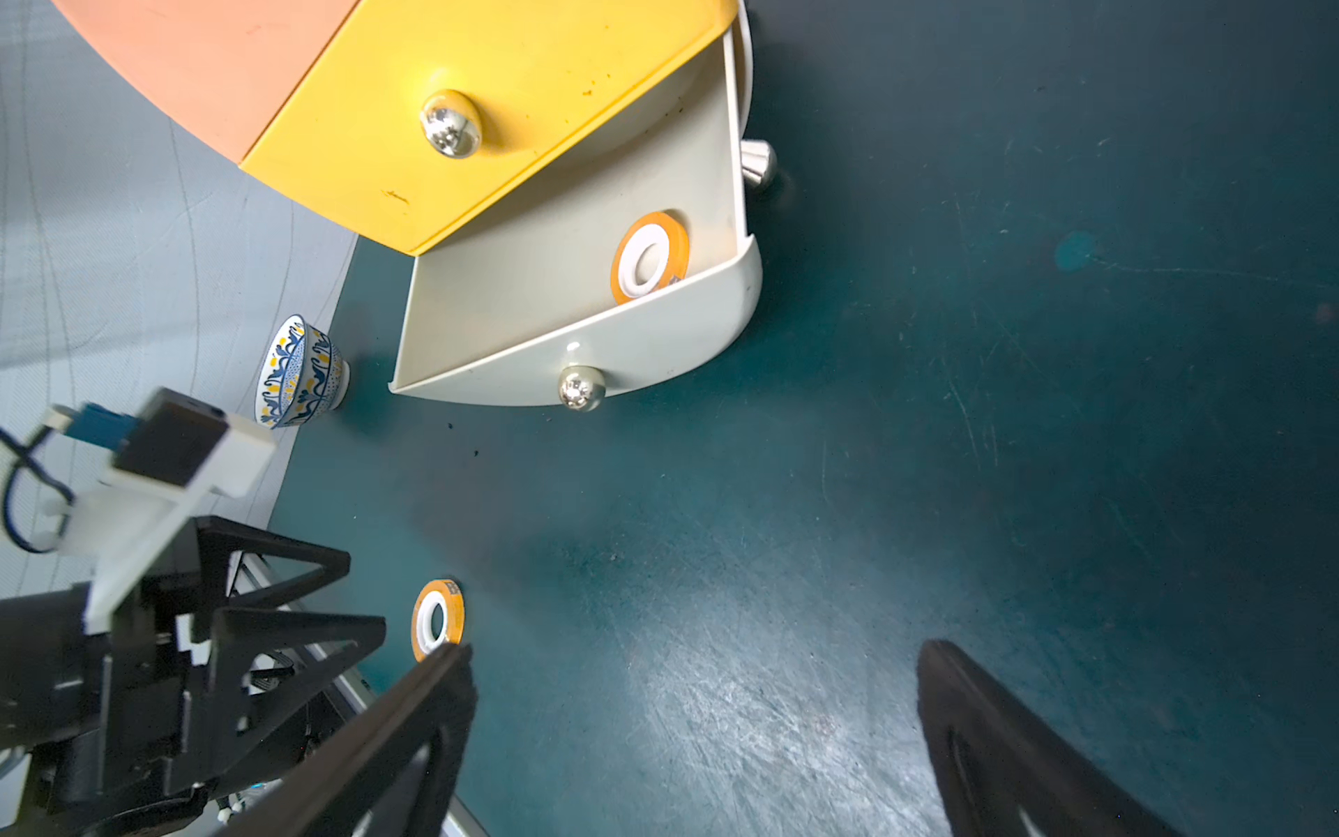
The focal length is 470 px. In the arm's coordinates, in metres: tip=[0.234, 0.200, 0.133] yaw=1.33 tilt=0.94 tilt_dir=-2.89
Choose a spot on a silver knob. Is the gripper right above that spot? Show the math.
Silver knob: pixel (448, 114)
Where the gripper would land: (854, 633)
Offset right in the picture: about -0.099 m
Offset up in the picture: about 0.182 m
Picture right, in the arm's axes = (cos(yaw), sin(yaw)) = (cos(1.33), sin(1.33)) = (0.238, 0.971)
Picture up, in the arm's axes = (-sin(yaw), cos(yaw)) = (-0.971, 0.238)
Move = offset right * picture right + offset up * picture up = -0.099 * (0.238, 0.971) + 0.182 * (-0.971, 0.238) = (-0.200, -0.053) m
Goal = tip + move = (0.234, 0.200) + (-0.200, -0.053) = (0.034, 0.147) m
Distance to move = sqrt((-0.200)^2 + (-0.053)^2) = 0.207 m
Lined up (within 0.02 m)? 0.207 >= 0.02, so no
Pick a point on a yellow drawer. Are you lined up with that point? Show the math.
Yellow drawer: pixel (551, 65)
Where the gripper would land: (854, 633)
Offset right in the picture: about -0.060 m
Offset up in the picture: about 0.195 m
Picture right, in the arm's axes = (cos(yaw), sin(yaw)) = (cos(1.33), sin(1.33)) = (0.238, 0.971)
Picture up, in the arm's axes = (-sin(yaw), cos(yaw)) = (-0.971, 0.238)
Move = offset right * picture right + offset up * picture up = -0.060 * (0.238, 0.971) + 0.195 * (-0.971, 0.238) = (-0.204, -0.012) m
Goal = tip + move = (0.234, 0.200) + (-0.204, -0.012) = (0.030, 0.188) m
Distance to move = sqrt((-0.204)^2 + (-0.012)^2) = 0.204 m
Lined up (within 0.02 m)? 0.204 >= 0.02, so no
